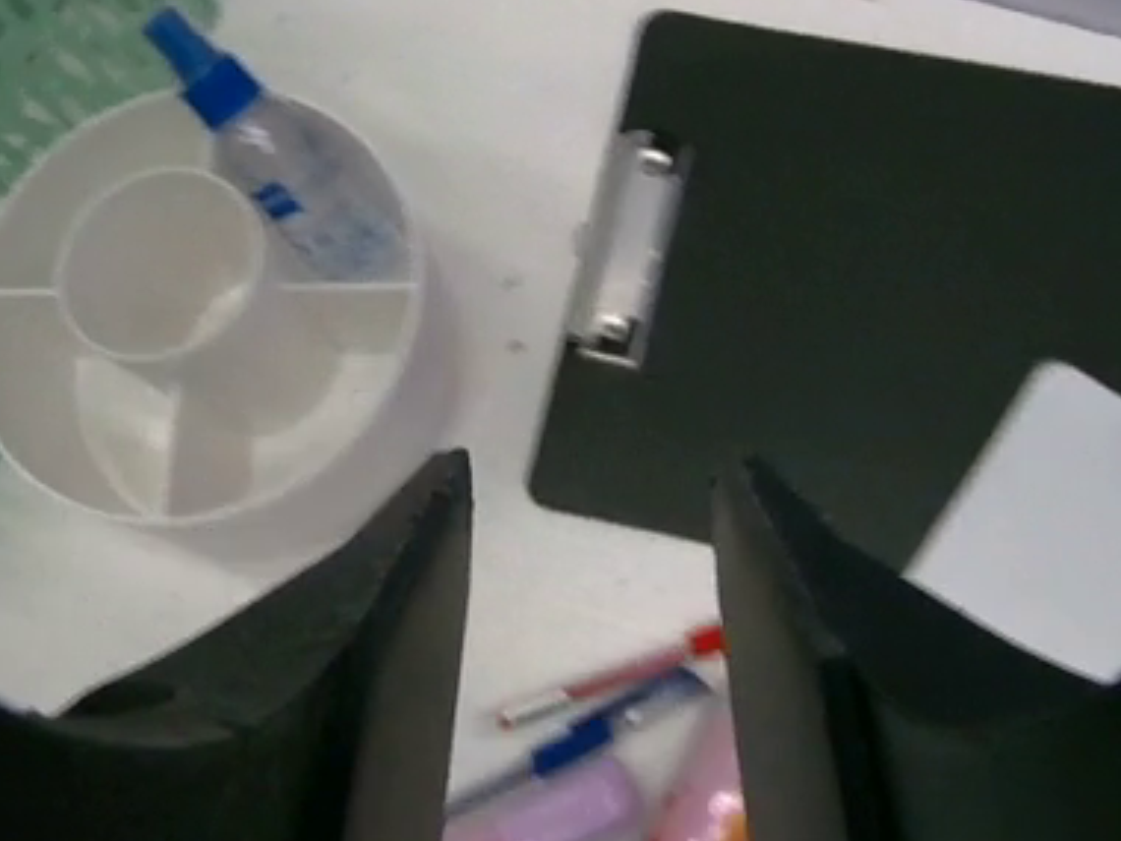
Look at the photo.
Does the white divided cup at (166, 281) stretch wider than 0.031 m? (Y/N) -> Y
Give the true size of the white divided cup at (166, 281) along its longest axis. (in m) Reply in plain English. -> I'd guess 0.090 m.
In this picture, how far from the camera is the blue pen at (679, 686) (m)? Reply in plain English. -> It's about 0.401 m away.
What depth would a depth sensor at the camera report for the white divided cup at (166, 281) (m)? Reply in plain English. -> The camera is 0.357 m from the white divided cup at (166, 281).
